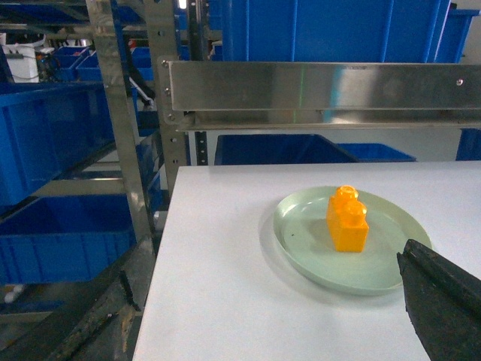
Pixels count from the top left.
Question: Fingertips: closer than 70 centimeters to the large blue bin located at (x=263, y=30)? (yes/no)
Answer: yes

Question: left shift needed to align gripper with the green plate located at (x=368, y=272)? (yes/no)
Answer: no

Question: In the camera's picture, would you move the gripper up or down to point at the green plate located at (x=368, y=272)?
Answer: I'd say down.

Question: Given the gripper's current pointing direction, how far ahead of the fingertips is the green plate located at (x=368, y=272)?
Answer: The green plate located at (x=368, y=272) is 15.7 centimeters ahead.

